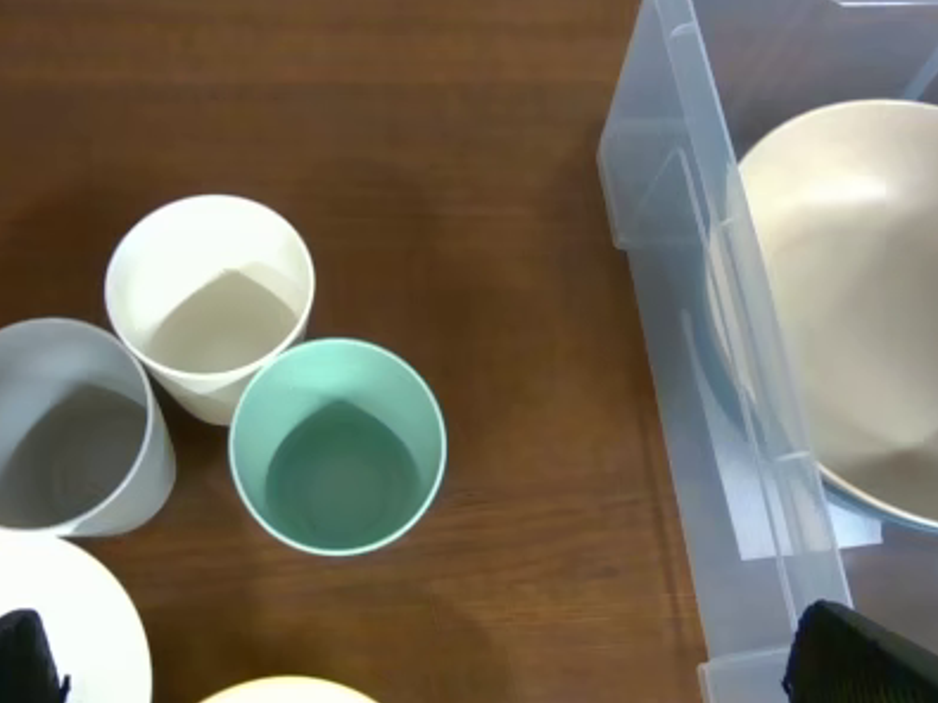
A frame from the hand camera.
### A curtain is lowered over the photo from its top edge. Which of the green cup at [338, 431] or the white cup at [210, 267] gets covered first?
The white cup

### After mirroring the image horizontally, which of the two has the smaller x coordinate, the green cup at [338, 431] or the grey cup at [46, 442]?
The green cup

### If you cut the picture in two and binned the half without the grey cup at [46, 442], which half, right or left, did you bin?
Right

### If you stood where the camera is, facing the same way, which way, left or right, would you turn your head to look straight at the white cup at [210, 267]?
Left

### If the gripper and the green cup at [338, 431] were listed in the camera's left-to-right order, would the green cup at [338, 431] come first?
Yes

